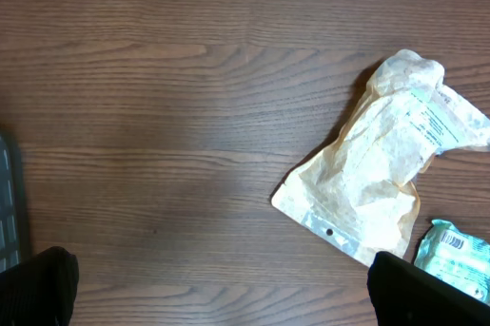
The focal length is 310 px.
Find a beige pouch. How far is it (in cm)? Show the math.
Pixel: (346, 194)
Endpoints: (320, 235), (456, 92)
Size in the image = √((456 − 320)² + (235 − 92)²) = 197 px
Actual size ≈ 21.0 cm
Distance from the camera = focal length × actual size / size in the image = 310 × 21.0 / 197 = 33.0 cm
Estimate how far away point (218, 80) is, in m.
0.360
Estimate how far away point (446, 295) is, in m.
0.067
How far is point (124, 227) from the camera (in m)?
0.363
